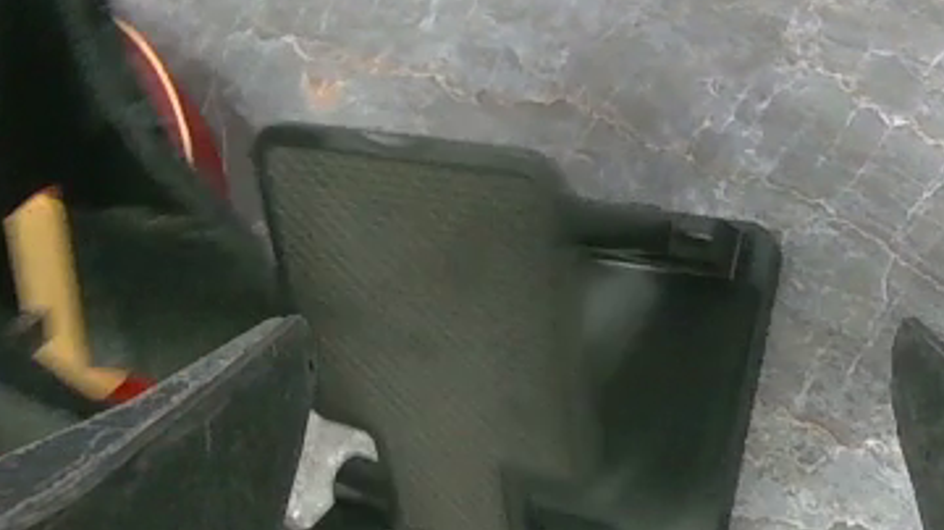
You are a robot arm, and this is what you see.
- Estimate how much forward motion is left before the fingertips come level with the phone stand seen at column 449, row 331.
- ~1.1 in
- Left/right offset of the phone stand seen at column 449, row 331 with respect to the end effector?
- 1.2 in to the left
